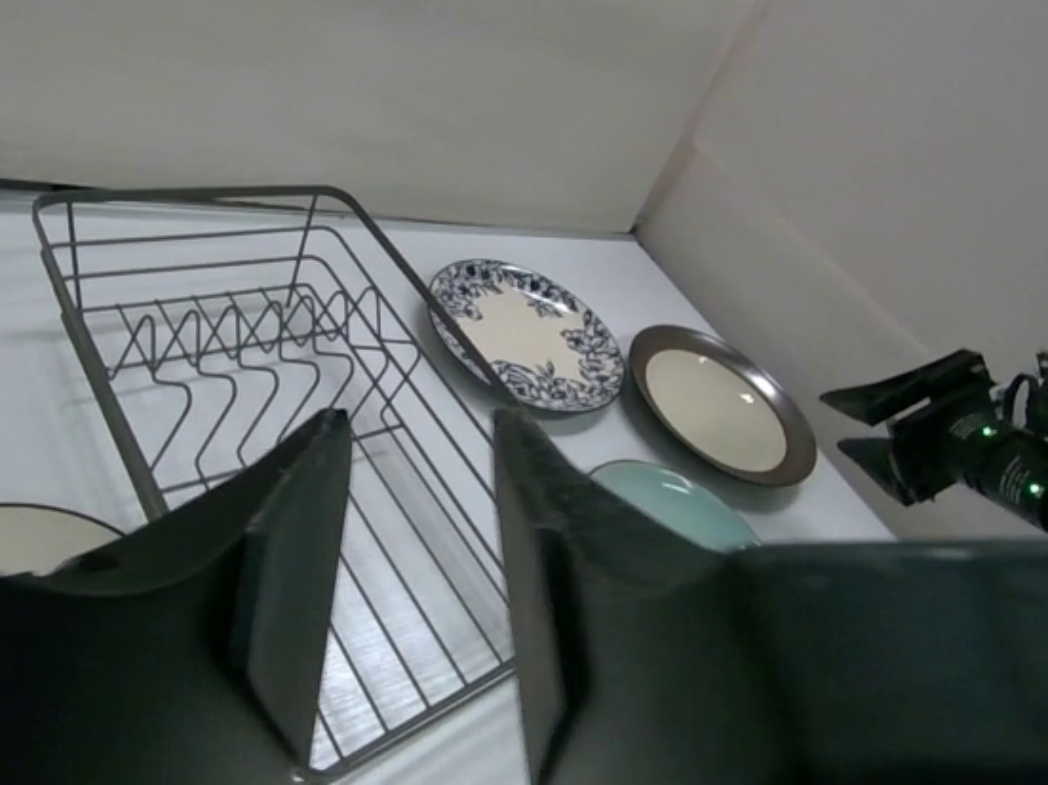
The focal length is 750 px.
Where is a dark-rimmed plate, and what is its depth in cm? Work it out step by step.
Pixel: (710, 394)
Edges: (635, 338), (809, 473)
Apparent span = sqrt((809 - 635)**2 + (473 - 338)**2) = 220 px
Physical span ~ 22.1 cm
Depth = focal length * physical span / apparent span = 750 * 22.1 / 220 = 75.3 cm
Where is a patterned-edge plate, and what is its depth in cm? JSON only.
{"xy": [544, 343], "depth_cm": 77.0}
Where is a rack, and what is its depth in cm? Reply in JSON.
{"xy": [227, 314], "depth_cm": 63.2}
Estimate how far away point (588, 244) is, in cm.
99.5
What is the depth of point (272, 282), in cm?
68.9
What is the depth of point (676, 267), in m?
1.062
